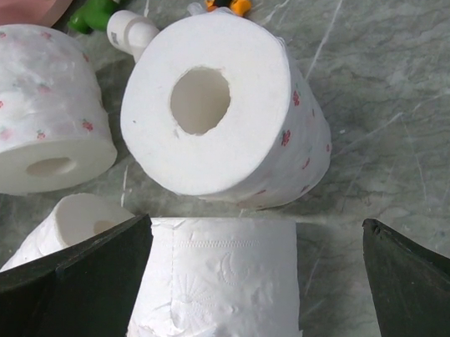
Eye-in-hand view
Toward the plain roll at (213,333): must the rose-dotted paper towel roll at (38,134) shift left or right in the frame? right
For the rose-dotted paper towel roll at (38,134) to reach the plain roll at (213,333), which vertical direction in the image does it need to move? down
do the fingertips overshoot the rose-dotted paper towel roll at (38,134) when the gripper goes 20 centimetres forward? yes
